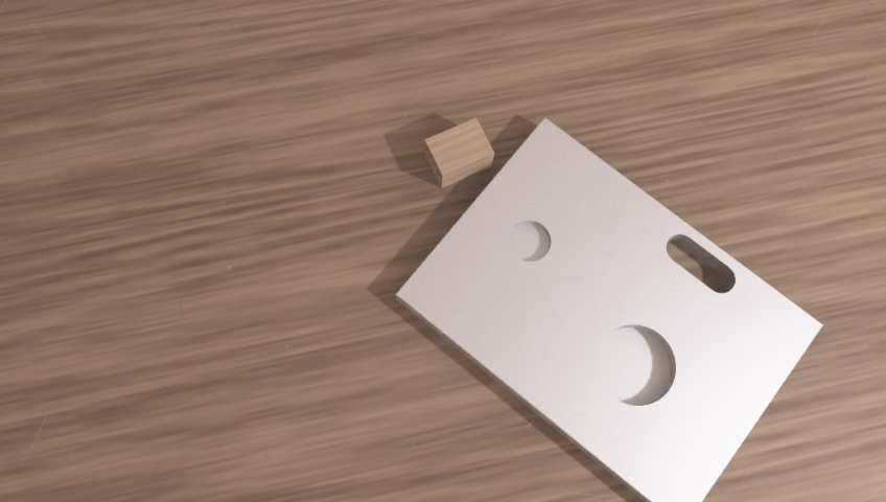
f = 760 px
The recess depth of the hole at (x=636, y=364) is 0.4 in.
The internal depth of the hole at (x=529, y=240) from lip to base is 0.2 in.
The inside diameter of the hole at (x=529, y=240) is 0.9 in.
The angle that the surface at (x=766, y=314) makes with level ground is 0 deg.
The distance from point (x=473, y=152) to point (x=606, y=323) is 4.4 in.
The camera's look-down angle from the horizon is 76 deg.
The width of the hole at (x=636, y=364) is 1.6 in.
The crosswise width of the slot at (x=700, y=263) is 0.6 in.
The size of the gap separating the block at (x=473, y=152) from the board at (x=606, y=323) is 0.3 in.
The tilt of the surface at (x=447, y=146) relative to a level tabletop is 0 deg.
